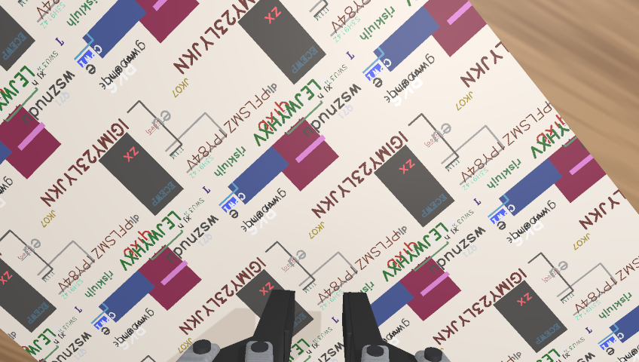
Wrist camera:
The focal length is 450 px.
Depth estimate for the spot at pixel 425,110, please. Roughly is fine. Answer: 16 centimeters.
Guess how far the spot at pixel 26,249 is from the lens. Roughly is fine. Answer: 17 centimeters.
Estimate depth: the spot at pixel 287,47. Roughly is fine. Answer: 16 centimeters.
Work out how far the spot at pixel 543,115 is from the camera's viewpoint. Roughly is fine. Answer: 16 centimeters.
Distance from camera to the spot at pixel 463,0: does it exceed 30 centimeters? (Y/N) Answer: N.
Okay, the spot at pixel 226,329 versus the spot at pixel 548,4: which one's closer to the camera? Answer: The spot at pixel 548,4.
